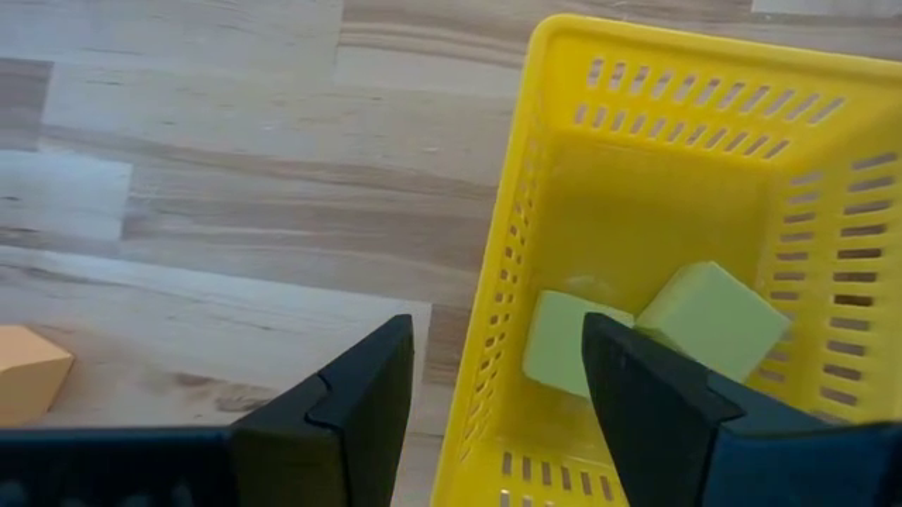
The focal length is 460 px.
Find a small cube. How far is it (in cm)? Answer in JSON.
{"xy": [35, 364], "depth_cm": 18.6}
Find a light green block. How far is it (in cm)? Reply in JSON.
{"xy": [553, 358], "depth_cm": 15.0}
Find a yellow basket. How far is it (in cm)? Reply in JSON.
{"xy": [702, 149], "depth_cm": 17.4}
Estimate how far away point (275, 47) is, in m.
0.207
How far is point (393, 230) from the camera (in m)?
0.197
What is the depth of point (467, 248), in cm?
19.4
